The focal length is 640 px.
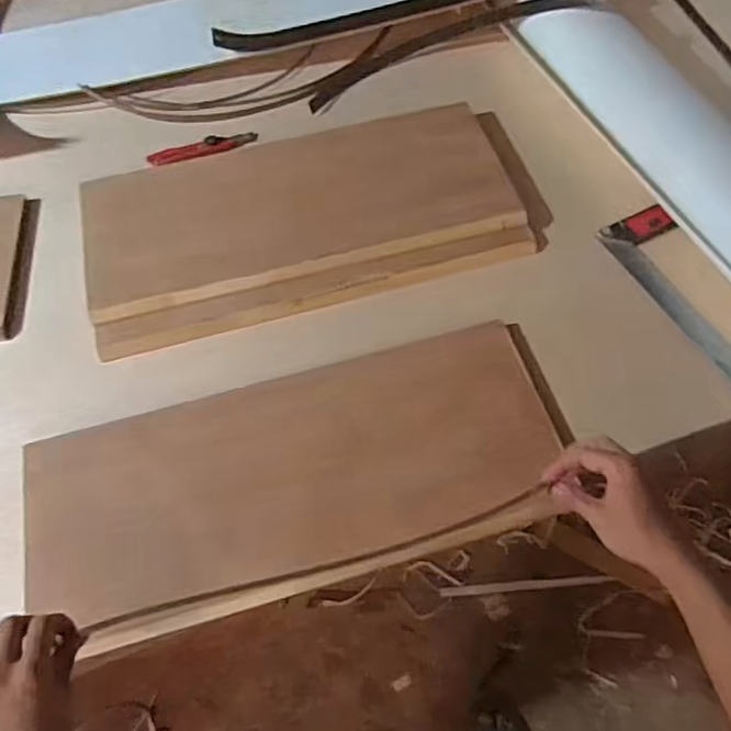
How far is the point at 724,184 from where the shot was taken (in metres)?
0.864

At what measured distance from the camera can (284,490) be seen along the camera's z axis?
0.715m

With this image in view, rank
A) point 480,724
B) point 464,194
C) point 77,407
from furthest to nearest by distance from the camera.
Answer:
point 480,724
point 464,194
point 77,407

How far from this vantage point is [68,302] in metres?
0.882

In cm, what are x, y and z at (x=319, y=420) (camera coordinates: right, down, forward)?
(-5.3, 6.4, 74.3)

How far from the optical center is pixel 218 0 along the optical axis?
1.030 m

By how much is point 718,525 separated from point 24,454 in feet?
4.714

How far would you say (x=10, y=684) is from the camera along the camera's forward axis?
19.08 inches

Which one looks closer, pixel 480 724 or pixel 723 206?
pixel 723 206

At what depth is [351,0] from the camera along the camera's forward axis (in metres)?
1.074

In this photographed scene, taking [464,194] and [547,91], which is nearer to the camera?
[464,194]

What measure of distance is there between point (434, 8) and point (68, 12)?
70.9 cm

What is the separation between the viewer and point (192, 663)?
1.379 metres

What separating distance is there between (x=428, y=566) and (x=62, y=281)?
99.0cm

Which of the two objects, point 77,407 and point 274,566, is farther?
point 77,407

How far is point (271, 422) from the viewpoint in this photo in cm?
73.1

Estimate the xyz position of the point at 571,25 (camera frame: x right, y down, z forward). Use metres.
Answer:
(0.330, -0.545, 1.030)

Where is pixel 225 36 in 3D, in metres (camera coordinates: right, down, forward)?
(-0.231, -0.542, 1.057)

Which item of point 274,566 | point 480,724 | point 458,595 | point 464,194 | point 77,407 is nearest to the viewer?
point 274,566

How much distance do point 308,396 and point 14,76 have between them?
2.570ft

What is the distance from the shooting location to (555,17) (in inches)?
40.93

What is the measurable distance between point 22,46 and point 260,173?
1.511 feet

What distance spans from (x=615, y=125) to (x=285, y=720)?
127.7 centimetres
